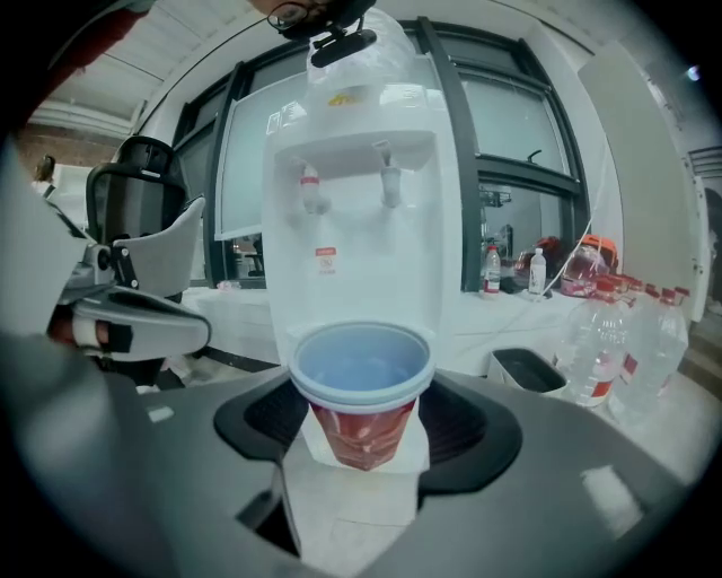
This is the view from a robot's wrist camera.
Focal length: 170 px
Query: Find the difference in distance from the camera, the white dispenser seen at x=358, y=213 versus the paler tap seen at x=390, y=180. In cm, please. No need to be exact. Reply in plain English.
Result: The depth of the white dispenser seen at x=358, y=213 exceeds that of the paler tap seen at x=390, y=180 by 6 centimeters.
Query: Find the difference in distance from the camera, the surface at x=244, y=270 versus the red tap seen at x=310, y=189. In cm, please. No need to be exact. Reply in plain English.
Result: The depth of the surface at x=244, y=270 exceeds that of the red tap seen at x=310, y=189 by 96 centimeters.
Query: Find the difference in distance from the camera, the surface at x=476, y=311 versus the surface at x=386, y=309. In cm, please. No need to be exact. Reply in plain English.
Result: The depth of the surface at x=476, y=311 exceeds that of the surface at x=386, y=309 by 30 centimeters.
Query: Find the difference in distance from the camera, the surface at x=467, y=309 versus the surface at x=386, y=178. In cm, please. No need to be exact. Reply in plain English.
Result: The depth of the surface at x=467, y=309 exceeds that of the surface at x=386, y=178 by 39 centimeters.
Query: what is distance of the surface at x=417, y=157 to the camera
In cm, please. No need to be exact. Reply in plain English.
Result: Looking through the camera, the surface at x=417, y=157 is about 21 centimeters away.
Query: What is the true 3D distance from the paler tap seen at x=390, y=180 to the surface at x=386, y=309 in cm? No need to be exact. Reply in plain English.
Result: The actual distance between the paler tap seen at x=390, y=180 and the surface at x=386, y=309 is close to 18 centimeters.
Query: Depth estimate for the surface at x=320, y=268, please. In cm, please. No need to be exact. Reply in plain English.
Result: In camera coordinates, the surface at x=320, y=268 has a depth of 27 centimeters.
